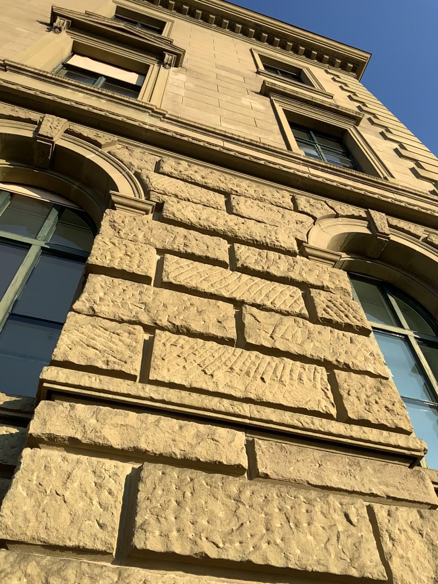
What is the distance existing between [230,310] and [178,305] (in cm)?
42

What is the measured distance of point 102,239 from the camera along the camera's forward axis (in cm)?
398

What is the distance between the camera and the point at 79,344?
116 inches

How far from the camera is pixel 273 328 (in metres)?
3.71

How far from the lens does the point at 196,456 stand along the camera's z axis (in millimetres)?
2582

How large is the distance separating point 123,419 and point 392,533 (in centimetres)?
156

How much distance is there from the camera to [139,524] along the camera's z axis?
2.19 meters

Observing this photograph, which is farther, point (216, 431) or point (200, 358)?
point (200, 358)

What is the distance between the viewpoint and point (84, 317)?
10.4ft

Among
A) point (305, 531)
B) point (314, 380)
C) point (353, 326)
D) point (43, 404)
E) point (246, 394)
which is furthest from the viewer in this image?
point (353, 326)

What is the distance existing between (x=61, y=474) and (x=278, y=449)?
1224 mm

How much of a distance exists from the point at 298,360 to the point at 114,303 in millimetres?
1375

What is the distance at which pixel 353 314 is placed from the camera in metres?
4.14

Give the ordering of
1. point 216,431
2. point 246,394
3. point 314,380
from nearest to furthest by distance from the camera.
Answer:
point 216,431 → point 246,394 → point 314,380

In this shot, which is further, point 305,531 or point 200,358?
point 200,358

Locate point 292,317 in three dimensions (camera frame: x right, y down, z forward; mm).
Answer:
(594, 246, 3900)

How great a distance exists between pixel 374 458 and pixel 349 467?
0.23 meters

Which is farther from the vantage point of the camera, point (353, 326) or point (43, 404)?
point (353, 326)

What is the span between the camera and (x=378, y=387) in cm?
346

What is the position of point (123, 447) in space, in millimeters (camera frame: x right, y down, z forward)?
(-488, 826, 2498)

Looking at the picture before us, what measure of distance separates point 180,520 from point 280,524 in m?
0.51

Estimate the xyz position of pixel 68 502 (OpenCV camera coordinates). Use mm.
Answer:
(-677, 974, 2197)

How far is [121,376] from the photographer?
9.37 ft
